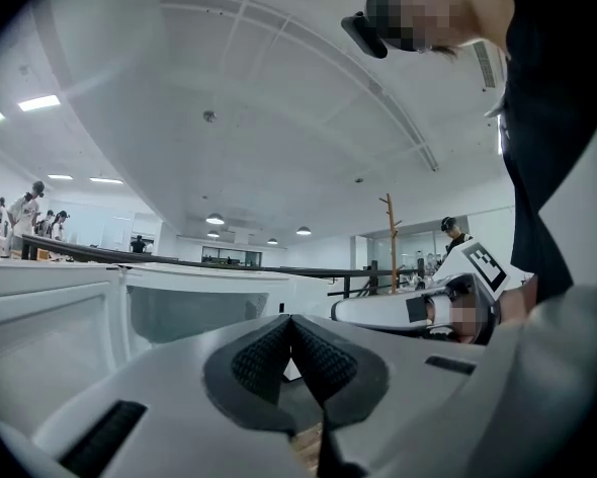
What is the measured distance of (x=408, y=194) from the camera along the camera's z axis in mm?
3534

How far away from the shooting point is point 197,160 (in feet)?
9.431

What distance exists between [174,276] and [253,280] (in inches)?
6.00

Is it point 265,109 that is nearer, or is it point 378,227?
point 265,109

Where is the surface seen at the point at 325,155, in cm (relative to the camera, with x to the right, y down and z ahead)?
(61.1, -185.8, 317.1)

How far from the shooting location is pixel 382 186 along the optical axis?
4108 mm

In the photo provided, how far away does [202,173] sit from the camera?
3289 mm

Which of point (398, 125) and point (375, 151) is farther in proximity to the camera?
point (375, 151)

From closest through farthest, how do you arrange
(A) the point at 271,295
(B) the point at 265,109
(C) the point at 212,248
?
(A) the point at 271,295 < (B) the point at 265,109 < (C) the point at 212,248

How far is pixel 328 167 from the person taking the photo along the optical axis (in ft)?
11.571

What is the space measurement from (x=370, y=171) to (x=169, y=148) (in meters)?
4.568

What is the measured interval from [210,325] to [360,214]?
4871mm

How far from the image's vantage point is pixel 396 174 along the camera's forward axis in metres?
3.564

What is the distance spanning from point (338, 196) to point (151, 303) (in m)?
4.918

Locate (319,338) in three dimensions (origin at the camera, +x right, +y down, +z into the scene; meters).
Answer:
(0.012, 0.056, 0.077)

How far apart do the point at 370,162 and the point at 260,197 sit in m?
3.234

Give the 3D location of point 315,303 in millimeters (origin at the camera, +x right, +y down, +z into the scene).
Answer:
(41, 153, 346)

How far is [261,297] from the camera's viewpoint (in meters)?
0.351

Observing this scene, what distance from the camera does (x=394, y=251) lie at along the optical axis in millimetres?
1193

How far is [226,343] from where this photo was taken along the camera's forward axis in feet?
0.208

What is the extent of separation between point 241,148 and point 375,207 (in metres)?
3.863

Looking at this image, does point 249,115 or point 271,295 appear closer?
point 271,295

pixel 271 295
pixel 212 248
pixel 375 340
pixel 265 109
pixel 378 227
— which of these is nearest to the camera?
pixel 375 340
